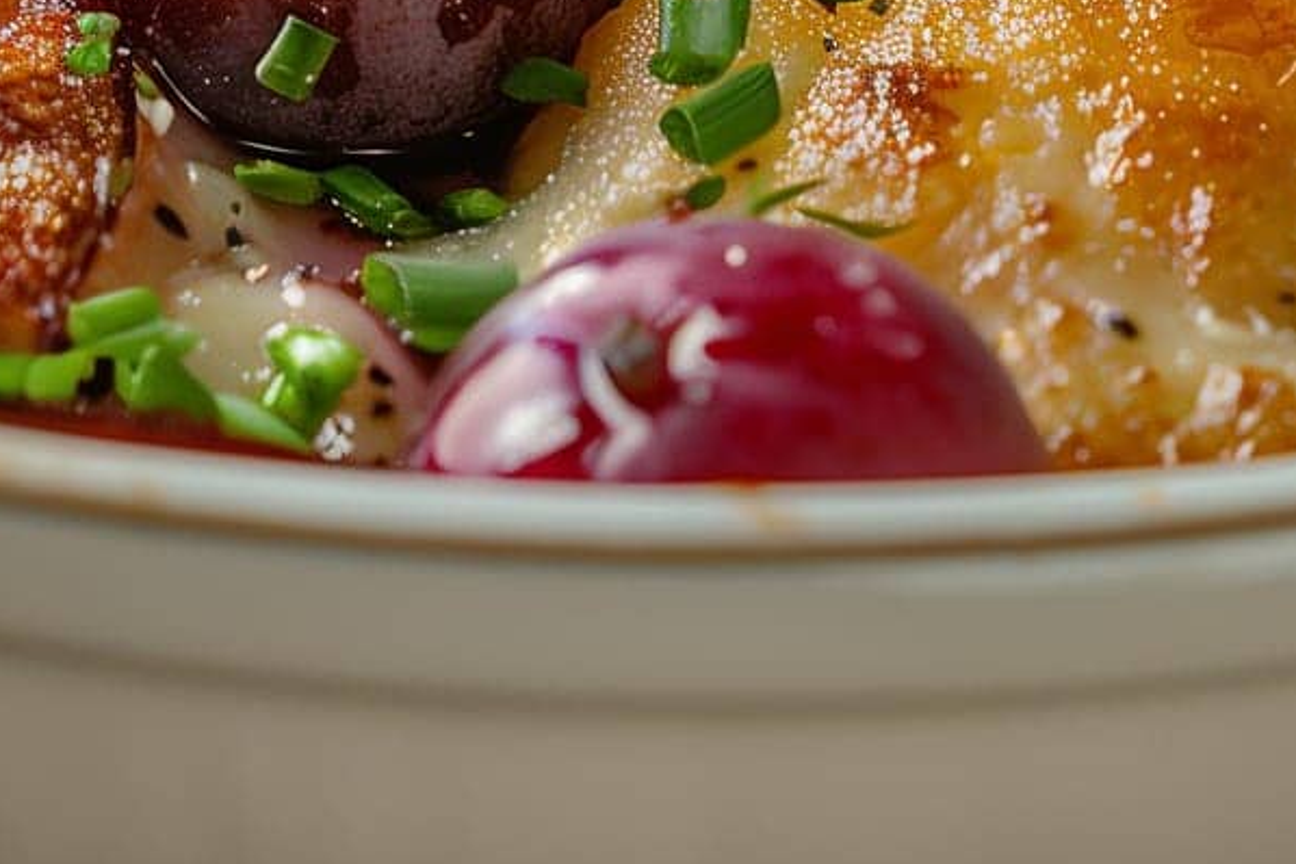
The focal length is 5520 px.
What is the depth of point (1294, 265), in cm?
27.6
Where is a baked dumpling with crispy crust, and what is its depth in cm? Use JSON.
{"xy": [1201, 163], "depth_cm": 27.7}
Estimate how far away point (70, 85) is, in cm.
28.5
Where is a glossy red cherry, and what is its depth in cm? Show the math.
Position in the image: (727, 371)
Edge pixels: (443, 371), (1011, 384)
Apparent span = √((1011 - 443)² + (384 - 371)²) = 568 px
Real span ≈ 2.7 cm
Distance = focal length · real span / apparent span = 5520 · 2.7 / 568 = 26.2 cm
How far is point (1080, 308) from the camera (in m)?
0.274
